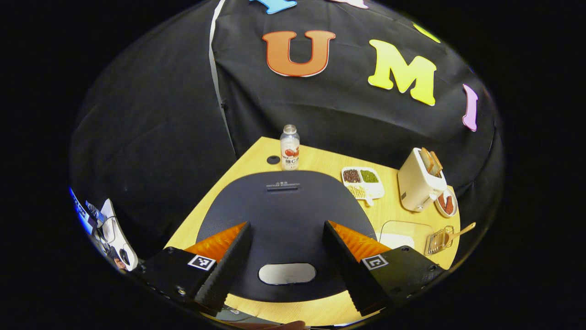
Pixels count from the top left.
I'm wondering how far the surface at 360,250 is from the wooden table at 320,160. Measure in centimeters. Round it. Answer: 48
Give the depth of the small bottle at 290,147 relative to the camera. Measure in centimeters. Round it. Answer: 41
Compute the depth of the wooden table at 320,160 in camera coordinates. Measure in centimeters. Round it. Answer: 55
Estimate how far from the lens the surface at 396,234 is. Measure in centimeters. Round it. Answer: 29
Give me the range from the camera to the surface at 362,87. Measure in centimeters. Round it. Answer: 45
